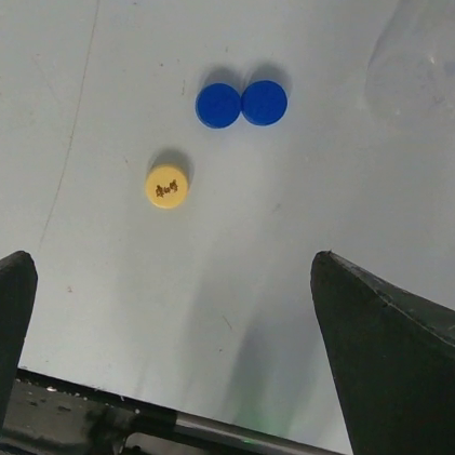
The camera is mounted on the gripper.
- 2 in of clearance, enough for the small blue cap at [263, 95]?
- yes
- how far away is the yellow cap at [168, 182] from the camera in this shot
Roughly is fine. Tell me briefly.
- The estimated depth of the yellow cap at [168, 182] from the camera is 12 in.
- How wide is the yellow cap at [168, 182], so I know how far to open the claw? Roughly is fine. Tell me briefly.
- The span of the yellow cap at [168, 182] from edge to edge is 1 in.
